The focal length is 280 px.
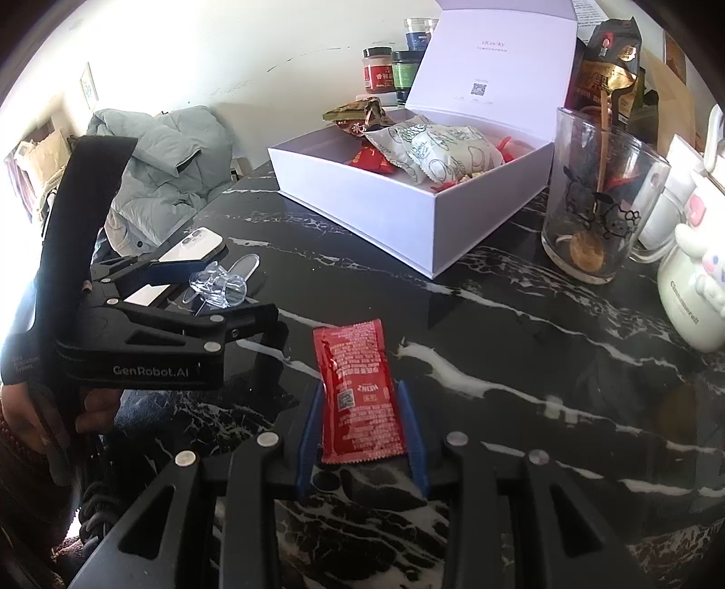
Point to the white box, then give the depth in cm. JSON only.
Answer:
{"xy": [408, 213], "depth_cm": 15.5}

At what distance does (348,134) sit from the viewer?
30.1 cm

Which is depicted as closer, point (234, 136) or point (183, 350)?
point (183, 350)

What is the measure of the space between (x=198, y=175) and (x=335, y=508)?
914 mm

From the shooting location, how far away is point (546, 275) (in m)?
0.164

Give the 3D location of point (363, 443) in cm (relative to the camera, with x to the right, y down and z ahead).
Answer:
(0.1, 5.7, 11.4)

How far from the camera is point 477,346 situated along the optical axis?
140 mm

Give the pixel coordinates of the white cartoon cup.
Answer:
(693, 290)

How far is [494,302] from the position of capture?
0.513 ft

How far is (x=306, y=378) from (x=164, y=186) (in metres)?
0.803

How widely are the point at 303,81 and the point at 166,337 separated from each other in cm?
73.6

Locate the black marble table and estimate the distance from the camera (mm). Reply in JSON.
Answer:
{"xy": [521, 363], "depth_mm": 129}

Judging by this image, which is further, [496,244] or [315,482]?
[496,244]

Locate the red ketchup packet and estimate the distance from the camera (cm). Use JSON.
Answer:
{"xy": [358, 399], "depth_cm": 12.4}

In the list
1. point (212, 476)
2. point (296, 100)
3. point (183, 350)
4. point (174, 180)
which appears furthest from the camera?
point (174, 180)

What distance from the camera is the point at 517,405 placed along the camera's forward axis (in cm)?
11.5

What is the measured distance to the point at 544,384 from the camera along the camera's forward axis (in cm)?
11.8

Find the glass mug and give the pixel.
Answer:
(598, 200)

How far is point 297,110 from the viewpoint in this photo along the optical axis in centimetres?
59.1

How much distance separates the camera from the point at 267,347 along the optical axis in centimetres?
16.0

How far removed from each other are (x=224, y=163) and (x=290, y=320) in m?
0.855

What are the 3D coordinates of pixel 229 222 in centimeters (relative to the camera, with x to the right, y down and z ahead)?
(-14.5, -10.2, 27.5)
